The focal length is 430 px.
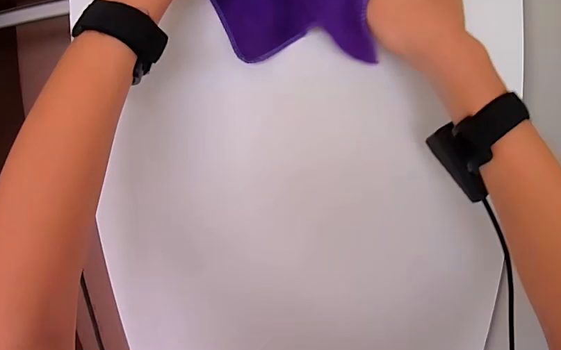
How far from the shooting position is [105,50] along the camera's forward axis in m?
0.231

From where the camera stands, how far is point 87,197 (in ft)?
0.732

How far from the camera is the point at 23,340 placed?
172mm

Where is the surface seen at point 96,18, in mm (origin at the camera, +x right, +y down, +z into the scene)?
(-116, -98, 239)

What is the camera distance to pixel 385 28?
0.317 metres

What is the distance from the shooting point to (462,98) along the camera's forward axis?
285 millimetres

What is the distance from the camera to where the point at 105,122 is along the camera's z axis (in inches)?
9.15

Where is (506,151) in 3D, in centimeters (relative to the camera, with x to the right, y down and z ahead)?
(15.7, -1.5, 26.9)

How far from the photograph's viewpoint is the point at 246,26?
353mm

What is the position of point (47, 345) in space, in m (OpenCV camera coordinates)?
(-0.120, 0.089, 0.185)

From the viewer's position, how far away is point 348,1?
331mm

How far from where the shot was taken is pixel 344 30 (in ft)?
1.116
